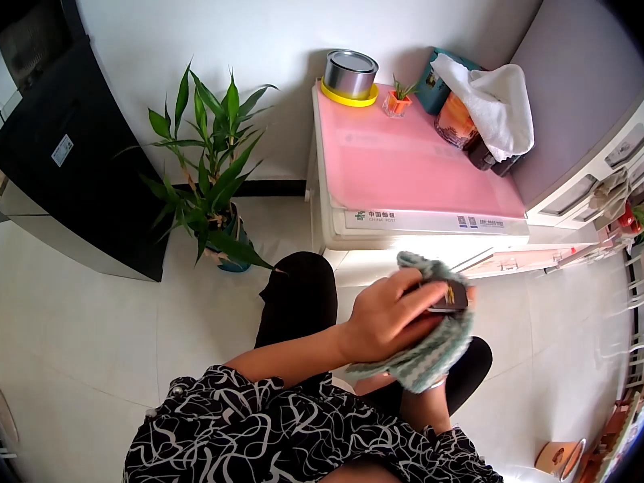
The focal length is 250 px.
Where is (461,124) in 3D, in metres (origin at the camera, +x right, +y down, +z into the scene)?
(0.270, -0.223, 0.382)

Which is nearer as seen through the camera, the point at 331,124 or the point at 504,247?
the point at 331,124

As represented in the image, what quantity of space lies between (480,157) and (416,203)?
8.34 inches

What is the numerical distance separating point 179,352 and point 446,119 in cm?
98.4

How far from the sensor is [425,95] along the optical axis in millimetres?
446

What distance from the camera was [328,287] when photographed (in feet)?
1.43

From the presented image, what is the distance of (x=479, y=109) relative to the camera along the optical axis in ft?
1.03

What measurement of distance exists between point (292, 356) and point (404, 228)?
0.745 feet

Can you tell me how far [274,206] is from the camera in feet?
3.97

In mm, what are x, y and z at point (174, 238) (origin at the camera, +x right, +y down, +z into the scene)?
(-521, -10, 768)

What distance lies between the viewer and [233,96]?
0.34 m

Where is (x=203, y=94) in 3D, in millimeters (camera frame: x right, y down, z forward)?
(-209, -266, 349)

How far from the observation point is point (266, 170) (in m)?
0.79

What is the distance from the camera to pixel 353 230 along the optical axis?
324 millimetres

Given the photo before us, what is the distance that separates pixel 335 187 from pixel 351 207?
0.121 feet

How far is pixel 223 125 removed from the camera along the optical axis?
1.328 feet

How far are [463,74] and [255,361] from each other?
1.928 ft

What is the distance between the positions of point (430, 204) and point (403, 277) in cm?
19.3

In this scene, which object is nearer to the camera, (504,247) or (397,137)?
(397,137)

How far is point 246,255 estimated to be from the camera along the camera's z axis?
376 mm
